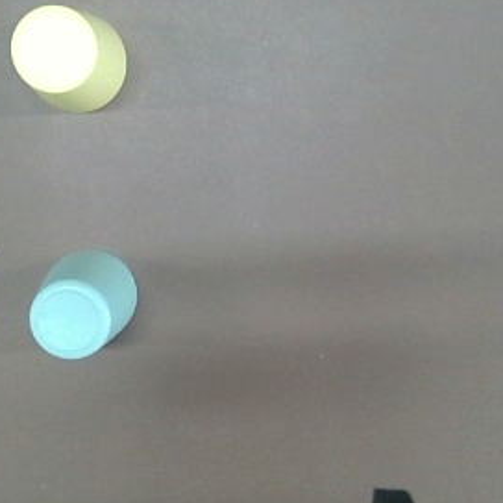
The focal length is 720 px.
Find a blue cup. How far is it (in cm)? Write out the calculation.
Location: (85, 302)
Endpoints: (44, 285), (125, 325)
Size in the image = sqrt((125 - 44)^2 + (325 - 285)^2) = 90 px
True size ≈ 6.7 cm
Depth = focal length * true size / size in the image = 720 * 6.7 / 90 = 53.6 cm
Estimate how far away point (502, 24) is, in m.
0.539
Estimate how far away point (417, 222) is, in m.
0.561
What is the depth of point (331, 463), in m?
0.590
